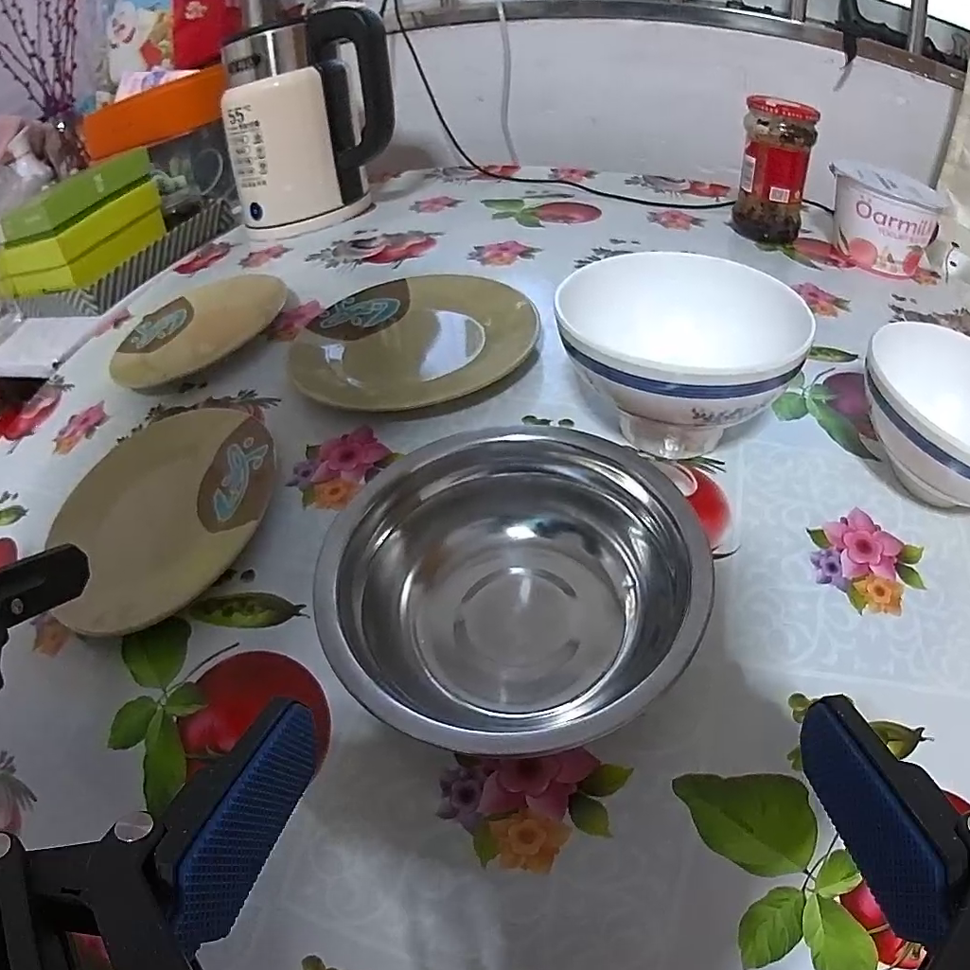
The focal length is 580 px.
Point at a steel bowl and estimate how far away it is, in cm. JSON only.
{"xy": [514, 586], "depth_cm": 22.4}
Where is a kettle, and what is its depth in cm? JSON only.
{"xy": [299, 145], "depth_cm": 43.3}
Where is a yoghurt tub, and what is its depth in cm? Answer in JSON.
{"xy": [886, 217], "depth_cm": 38.8}
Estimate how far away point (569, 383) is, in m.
0.308
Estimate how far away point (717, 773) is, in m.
0.176
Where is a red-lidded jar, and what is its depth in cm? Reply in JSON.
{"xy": [773, 170], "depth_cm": 40.2}
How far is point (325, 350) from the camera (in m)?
0.318
